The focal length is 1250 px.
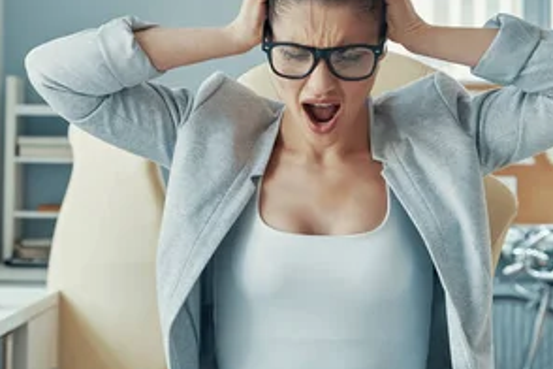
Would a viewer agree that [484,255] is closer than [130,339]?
Yes

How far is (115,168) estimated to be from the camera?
303 cm

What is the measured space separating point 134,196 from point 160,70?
4.24ft

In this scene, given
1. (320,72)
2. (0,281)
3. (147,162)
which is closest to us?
(320,72)

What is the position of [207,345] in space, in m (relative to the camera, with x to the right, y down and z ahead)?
(-0.10, 0.23, 1.78)

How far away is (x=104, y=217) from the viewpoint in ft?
9.93

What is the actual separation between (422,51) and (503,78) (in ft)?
0.39

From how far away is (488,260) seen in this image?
1.68 meters

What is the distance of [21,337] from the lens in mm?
2954

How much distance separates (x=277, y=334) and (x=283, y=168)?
247 mm

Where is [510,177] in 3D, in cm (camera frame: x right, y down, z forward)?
(80, -2, 424)

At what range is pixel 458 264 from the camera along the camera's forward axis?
66.4 inches

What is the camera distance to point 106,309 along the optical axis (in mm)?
3099

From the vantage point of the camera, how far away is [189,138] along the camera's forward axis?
5.78 feet

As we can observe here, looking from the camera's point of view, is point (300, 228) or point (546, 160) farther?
point (546, 160)

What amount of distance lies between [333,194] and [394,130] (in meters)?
0.13

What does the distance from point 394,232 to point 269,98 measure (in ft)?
1.28

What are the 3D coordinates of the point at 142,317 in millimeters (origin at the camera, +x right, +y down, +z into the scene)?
(-321, 316, 3000)

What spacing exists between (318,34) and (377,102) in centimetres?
24

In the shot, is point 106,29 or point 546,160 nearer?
point 106,29

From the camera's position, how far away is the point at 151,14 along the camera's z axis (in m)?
4.47

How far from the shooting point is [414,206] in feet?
5.56

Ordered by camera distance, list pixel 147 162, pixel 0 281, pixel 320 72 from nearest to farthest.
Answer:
pixel 320 72 → pixel 147 162 → pixel 0 281
